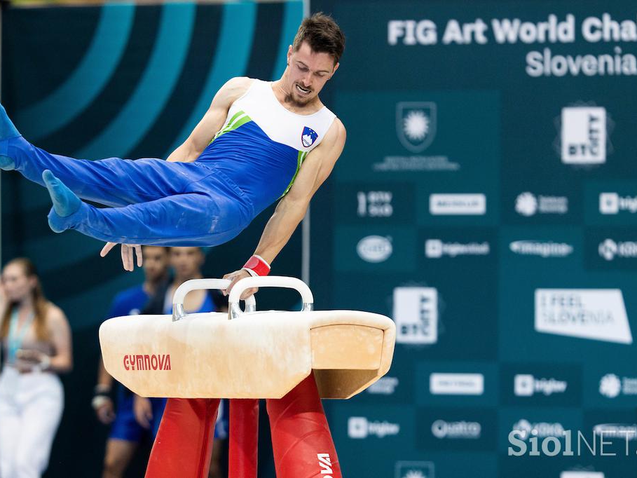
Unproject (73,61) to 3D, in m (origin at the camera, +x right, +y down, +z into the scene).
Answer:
(-1.88, -1.36, 13.70)

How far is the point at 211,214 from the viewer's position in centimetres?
612

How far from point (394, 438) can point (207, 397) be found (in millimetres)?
6393

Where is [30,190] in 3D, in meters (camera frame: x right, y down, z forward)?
(-2.25, -0.38, 13.92)

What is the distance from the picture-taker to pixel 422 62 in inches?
497

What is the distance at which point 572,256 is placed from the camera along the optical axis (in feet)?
40.4

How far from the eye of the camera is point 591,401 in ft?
40.1

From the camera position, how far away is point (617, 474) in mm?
12139

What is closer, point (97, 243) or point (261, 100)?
point (261, 100)

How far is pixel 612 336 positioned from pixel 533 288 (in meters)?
0.63

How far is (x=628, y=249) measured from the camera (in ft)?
40.2

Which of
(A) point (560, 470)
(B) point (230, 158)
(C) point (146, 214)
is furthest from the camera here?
(A) point (560, 470)

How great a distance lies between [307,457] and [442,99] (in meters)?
6.92

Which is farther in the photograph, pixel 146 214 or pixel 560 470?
pixel 560 470

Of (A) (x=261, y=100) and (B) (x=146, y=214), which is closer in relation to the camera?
(B) (x=146, y=214)

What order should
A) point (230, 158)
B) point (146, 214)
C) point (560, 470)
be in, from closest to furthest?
point (146, 214), point (230, 158), point (560, 470)

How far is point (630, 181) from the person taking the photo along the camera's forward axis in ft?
40.3

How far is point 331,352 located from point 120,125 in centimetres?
816

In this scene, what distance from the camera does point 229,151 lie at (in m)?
6.74

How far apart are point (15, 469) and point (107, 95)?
3008 mm

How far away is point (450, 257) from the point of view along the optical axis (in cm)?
1248

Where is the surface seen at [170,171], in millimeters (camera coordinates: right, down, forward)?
(-520, -238, 6290)

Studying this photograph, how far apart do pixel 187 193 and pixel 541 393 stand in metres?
6.51
